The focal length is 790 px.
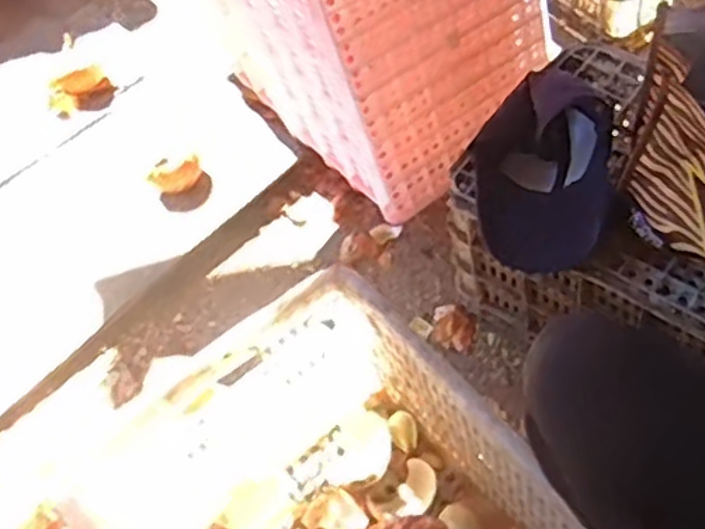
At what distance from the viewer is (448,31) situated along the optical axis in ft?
3.28

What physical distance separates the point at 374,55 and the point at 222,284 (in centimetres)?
44.0

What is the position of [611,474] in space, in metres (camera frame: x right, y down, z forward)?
(0.190, 0.153, 0.563)

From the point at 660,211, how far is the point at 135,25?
3.718 feet

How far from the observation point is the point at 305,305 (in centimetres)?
88.1

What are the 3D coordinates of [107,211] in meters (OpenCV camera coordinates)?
(-0.361, -0.086, 1.304)

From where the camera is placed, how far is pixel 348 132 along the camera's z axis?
1075mm

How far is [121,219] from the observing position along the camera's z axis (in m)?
1.29

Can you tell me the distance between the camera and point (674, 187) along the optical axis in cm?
71.5

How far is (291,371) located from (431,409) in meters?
0.17

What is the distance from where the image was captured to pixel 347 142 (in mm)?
1101

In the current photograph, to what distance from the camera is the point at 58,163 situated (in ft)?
4.51

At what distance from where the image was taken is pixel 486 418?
29.60 inches

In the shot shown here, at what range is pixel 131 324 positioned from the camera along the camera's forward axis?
121.0 centimetres

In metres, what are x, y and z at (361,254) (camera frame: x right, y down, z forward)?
(0.022, -0.017, 1.210)

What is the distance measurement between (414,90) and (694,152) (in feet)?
1.49
